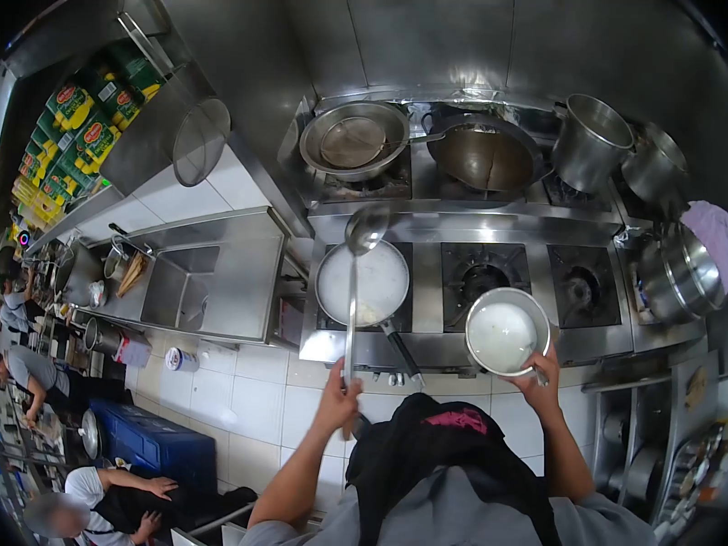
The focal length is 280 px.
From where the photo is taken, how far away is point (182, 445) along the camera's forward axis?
3.601 feet

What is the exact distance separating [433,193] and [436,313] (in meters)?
0.406

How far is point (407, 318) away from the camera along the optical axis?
2.686 feet

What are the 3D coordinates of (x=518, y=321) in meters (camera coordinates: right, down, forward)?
(0.324, 0.101, 0.521)

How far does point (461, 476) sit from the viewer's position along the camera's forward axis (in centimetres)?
28.6

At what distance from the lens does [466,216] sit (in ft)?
3.267

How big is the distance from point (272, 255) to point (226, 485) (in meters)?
1.501

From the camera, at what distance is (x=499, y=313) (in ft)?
1.771

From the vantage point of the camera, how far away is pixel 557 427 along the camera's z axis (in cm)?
35.7

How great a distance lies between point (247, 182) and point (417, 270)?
0.726 metres

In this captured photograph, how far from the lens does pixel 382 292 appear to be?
0.790 m

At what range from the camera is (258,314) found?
2.798 feet

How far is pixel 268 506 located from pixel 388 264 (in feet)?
2.250

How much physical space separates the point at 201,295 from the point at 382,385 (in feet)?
3.305

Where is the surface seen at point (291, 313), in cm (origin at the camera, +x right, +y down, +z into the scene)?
(-37.0, 20.6, 139.6)

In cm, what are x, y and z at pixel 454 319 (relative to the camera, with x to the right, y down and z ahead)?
(27.3, 14.0, 80.5)

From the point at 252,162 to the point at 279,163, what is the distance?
0.286 ft

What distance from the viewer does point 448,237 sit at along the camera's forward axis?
3.587 ft
